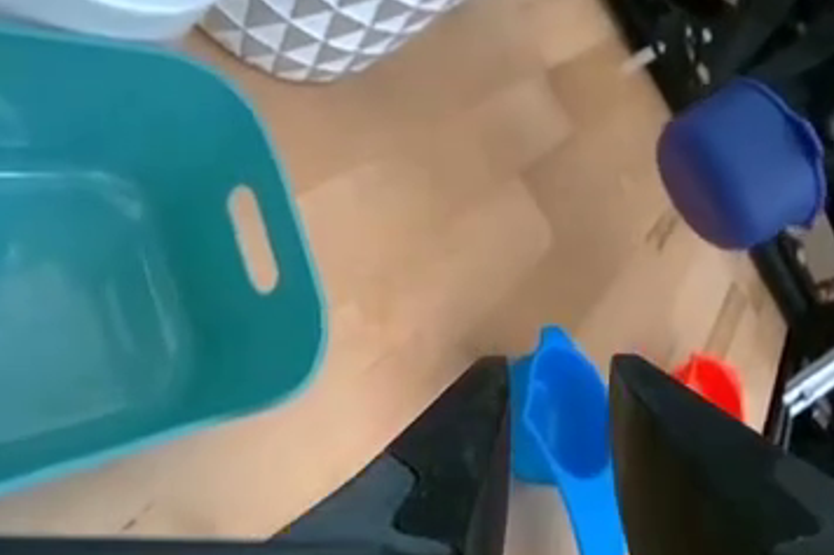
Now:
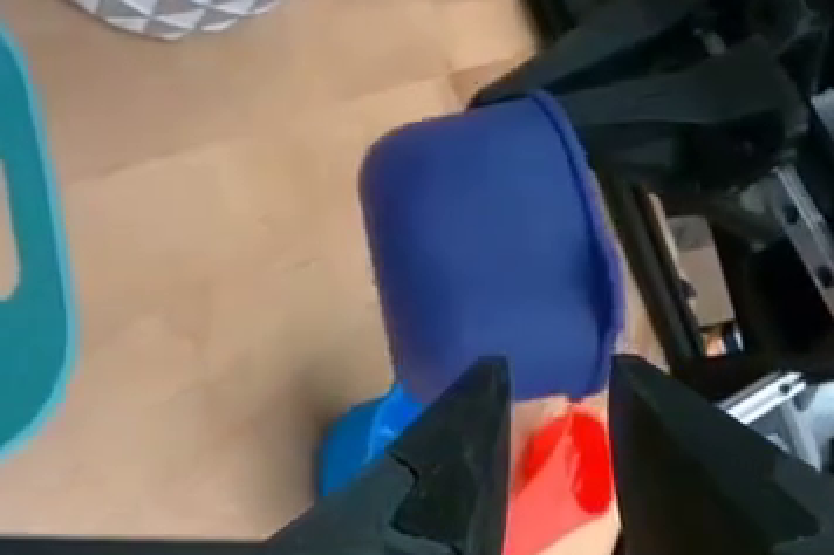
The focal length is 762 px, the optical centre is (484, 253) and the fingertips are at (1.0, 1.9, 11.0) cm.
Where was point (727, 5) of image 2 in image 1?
[801, 6]
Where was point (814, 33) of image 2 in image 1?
out of view
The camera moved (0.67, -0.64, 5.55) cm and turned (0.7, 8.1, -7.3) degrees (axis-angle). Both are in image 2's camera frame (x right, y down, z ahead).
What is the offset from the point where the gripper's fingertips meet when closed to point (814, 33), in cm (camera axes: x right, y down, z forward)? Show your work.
Same point in image 1: out of view, so can't triangulate
Estimated depth ≈ 21.4 cm
Right of the camera = (x − centre x) × depth / focal length = (814 − 484) × 21.4 / 762 = 9.3 cm
Down from the camera = (y − centre y) × depth / focal length = (33 − 253) × 21.4 / 762 = -6.2 cm
From the fingertips = (right, down, depth) − fingertips = (9.3, -6.2, 21.4) − (1.0, 1.9, 11.0) = (8.3, -8.1, 10.4) cm
Between the fingers? no
